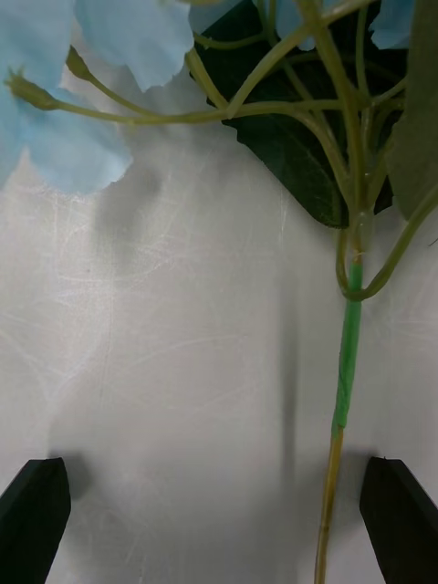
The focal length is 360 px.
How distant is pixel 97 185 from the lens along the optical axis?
84mm

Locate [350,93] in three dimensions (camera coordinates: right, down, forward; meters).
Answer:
(0.030, -0.044, 0.079)

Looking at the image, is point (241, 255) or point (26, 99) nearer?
point (26, 99)

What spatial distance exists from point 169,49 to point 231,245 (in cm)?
4.7

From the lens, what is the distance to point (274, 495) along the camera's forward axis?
0.105 m

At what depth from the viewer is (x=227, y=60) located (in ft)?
0.288

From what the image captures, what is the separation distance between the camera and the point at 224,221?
98 mm

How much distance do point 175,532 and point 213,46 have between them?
0.134 metres

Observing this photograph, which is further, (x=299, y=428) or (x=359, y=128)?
(x=299, y=428)

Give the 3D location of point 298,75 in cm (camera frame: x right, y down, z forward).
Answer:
(2.0, -5.2, 8.5)

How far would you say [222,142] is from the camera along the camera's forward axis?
0.316 feet

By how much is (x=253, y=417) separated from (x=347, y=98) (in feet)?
0.280

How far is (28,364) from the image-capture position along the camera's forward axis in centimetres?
10.2

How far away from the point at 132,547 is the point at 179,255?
0.293 feet

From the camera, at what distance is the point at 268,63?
7.9 centimetres

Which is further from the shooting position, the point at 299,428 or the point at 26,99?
the point at 299,428

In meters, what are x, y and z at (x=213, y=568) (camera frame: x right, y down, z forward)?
(-0.001, 0.084, 0.108)

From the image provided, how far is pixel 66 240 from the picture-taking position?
9.9cm

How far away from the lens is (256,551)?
0.351 feet

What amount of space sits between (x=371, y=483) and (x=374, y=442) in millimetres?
11

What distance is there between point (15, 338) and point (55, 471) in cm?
3.9
